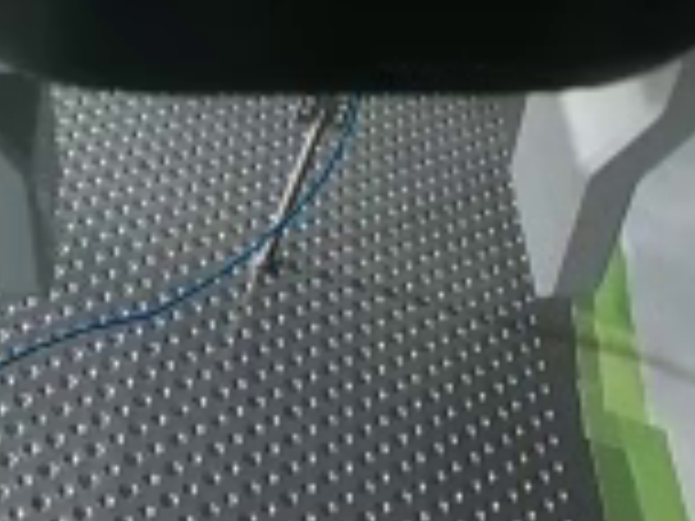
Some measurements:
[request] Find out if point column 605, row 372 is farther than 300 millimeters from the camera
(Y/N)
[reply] Y
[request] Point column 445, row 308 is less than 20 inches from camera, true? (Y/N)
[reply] N
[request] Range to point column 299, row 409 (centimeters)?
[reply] about 74.4 centimeters
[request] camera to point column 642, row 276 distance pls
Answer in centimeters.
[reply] about 95.6 centimeters
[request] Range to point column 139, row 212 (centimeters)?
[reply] about 82.2 centimeters
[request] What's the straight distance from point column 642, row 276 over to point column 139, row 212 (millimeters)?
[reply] about 348 millimeters
